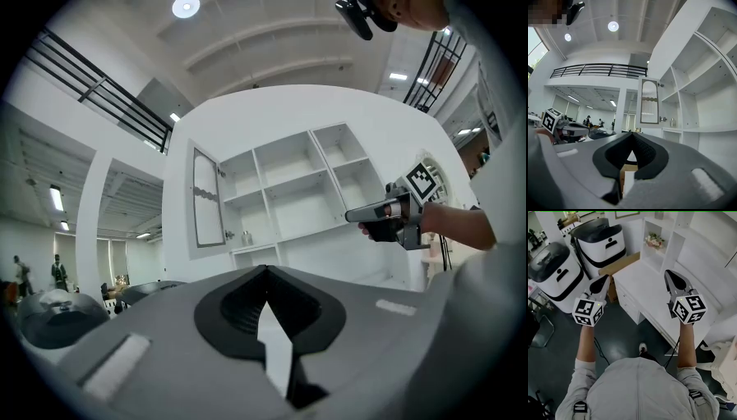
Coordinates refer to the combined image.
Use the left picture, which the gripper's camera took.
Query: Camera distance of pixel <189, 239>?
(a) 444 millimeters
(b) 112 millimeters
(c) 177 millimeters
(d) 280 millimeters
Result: a
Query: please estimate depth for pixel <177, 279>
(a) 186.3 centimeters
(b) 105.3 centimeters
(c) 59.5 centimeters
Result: b
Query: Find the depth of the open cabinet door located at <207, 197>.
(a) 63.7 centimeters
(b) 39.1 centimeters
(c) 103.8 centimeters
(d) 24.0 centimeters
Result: a
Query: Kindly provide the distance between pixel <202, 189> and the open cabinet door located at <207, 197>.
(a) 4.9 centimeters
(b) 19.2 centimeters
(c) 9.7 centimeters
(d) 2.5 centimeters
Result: a
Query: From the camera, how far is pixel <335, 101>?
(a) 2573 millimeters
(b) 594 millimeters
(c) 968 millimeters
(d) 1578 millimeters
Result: c
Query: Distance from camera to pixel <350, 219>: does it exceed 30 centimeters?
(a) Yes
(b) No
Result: b
